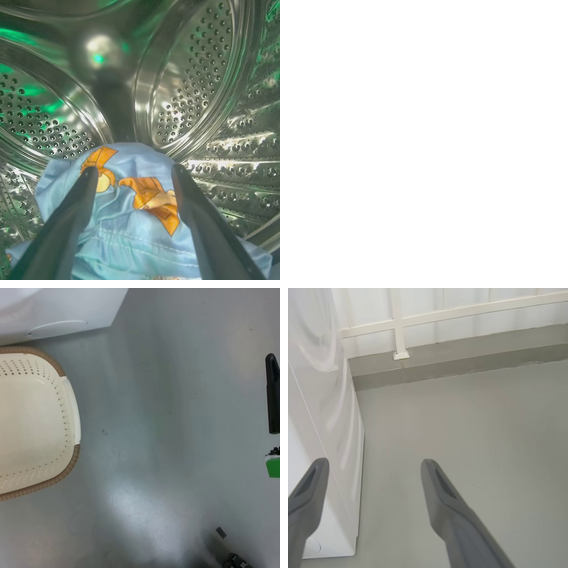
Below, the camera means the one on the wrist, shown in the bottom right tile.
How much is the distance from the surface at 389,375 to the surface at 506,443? It's about 56.1 cm.
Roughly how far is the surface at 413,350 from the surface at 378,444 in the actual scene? Roughly 64.4 cm.
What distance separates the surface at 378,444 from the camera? I'd estimate 72.6 cm.
